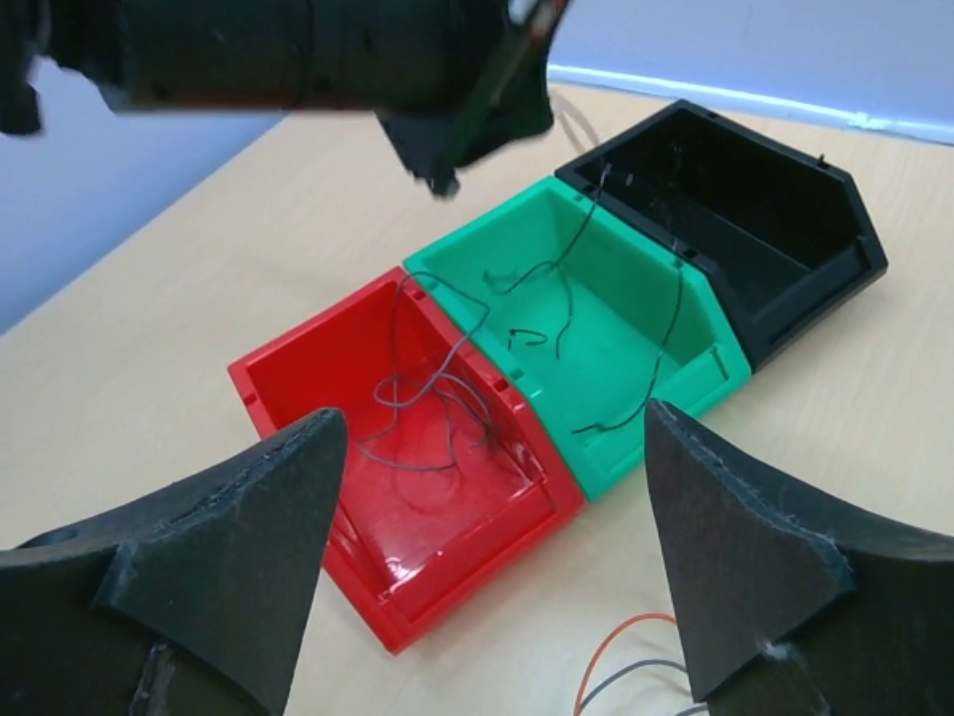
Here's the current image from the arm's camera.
Can you see if the green plastic bin at x=587, y=377 is left of the fingertips? Answer: nope
What is the current distance between the fingertips and the black plastic bin at x=772, y=221? Measure in cm. Reply in plain English. Answer: About 35.1cm.
The green plastic bin at x=587, y=377 — how far ahead of the fingertips along the approach axis? Measure in cm. Reply in plain English. Answer: 15.9cm.
